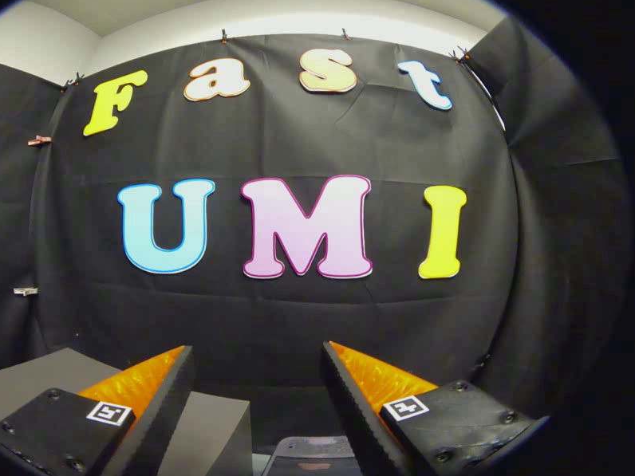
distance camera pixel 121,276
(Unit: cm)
Roughly 65.9 cm from the viewpoint.

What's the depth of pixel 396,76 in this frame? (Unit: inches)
I'd say 28.9 in.

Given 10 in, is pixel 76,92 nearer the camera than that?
No.

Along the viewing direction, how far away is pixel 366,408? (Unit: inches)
It's 3.0 in away.

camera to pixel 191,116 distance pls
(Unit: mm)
678 mm from the camera.

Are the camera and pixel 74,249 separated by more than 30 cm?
Yes.

